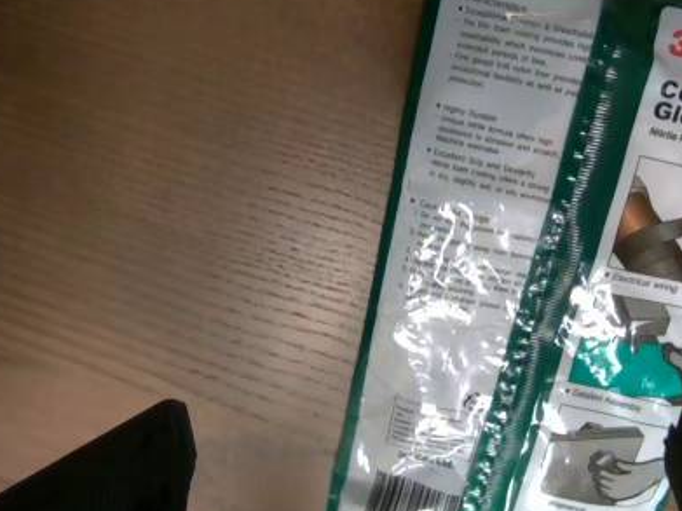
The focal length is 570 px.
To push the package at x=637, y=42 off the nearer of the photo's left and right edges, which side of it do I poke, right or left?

left

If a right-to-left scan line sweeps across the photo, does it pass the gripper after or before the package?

after

